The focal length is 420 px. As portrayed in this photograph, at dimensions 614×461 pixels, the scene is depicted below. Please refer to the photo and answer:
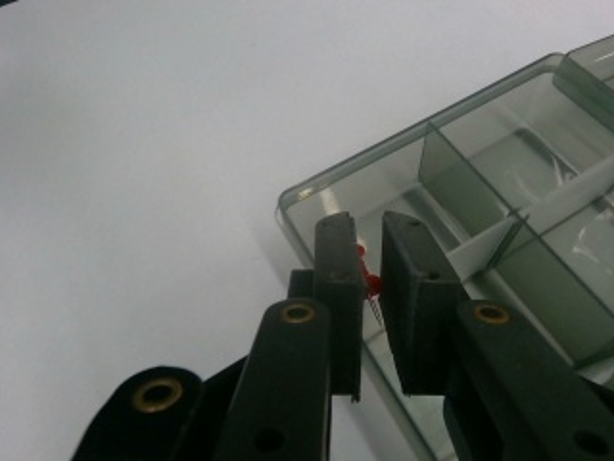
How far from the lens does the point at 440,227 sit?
0.568ft

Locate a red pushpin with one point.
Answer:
[371,283]

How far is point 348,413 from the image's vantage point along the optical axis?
0.481 ft

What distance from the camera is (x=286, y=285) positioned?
172 mm

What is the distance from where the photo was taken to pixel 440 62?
0.720ft

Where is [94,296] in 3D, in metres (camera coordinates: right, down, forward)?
(-0.090, 0.028, 0.181)

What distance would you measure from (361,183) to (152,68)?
0.16 metres

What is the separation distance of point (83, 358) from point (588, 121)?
24.3 centimetres

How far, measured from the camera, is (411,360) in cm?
7.6

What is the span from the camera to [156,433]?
2.06 inches

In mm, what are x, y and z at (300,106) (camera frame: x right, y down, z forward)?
(-3, -64, 216)

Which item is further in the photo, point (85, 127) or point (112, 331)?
point (85, 127)

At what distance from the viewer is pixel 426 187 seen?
179mm

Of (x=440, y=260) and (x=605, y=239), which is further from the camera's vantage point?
(x=605, y=239)

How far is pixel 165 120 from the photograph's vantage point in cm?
22.3

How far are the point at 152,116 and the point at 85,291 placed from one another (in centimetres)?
9.8

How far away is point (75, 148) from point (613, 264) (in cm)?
25.5

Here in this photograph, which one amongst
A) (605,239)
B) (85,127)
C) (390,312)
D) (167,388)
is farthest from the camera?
(85,127)
